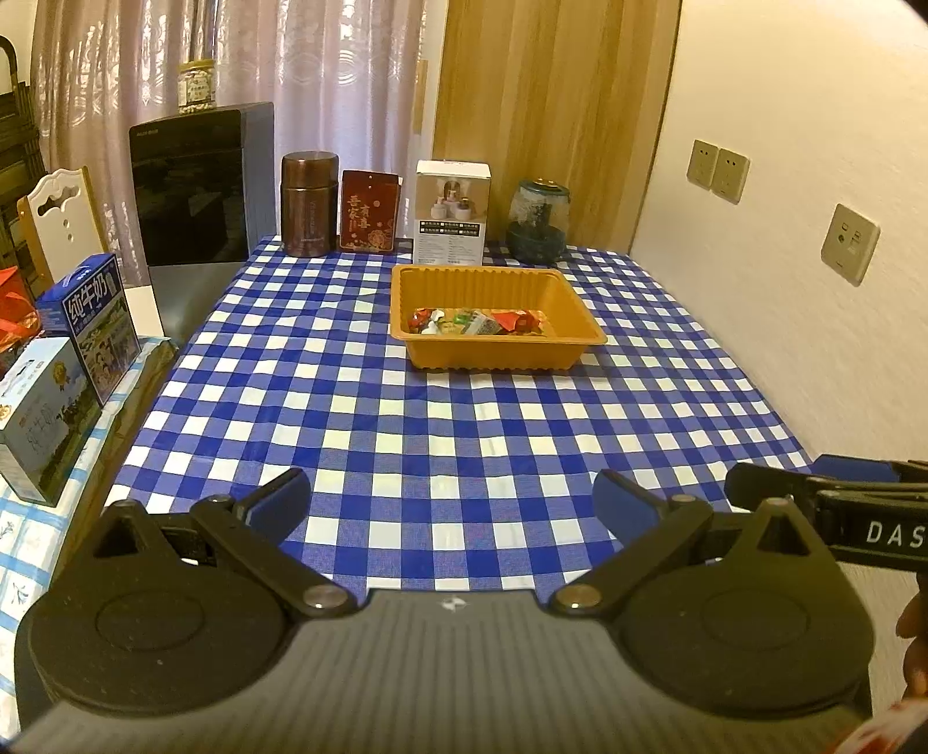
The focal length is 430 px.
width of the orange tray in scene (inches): 11.0
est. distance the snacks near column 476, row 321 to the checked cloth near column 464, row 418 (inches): 7.0
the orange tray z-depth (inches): 24.2
